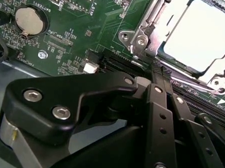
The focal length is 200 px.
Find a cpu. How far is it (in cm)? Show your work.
Location: (207, 33)
Edges: (185, 64), (219, 10)
Apparent size = √((219 - 185)² + (64 - 10)²) = 64 px
True size ≈ 4.4 cm
Depth = focal length × true size / apparent size = 200 × 4.4 / 64 = 13.8 cm
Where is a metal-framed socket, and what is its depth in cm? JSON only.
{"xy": [146, 26], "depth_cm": 14.1}
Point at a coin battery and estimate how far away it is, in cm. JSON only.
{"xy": [30, 20], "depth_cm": 14.2}
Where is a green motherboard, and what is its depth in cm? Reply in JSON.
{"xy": [81, 0], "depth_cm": 14.0}
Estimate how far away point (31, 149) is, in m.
0.066
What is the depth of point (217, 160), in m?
0.080
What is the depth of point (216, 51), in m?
0.147
